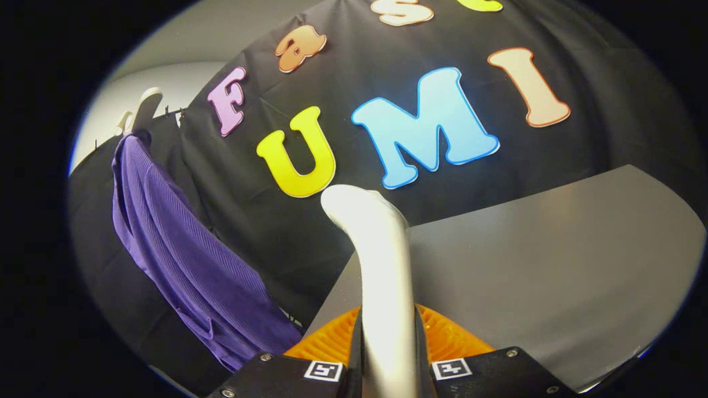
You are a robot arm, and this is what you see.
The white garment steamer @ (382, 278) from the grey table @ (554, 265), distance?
0.173 m
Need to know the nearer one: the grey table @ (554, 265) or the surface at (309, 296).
The grey table @ (554, 265)
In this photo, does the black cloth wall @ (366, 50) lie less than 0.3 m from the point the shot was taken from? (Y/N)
N
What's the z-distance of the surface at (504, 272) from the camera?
0.168 m
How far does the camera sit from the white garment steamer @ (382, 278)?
0.115 m
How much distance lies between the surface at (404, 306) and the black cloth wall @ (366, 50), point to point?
0.736 m
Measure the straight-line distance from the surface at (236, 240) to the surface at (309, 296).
0.478 m
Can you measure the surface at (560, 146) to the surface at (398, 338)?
0.648 m
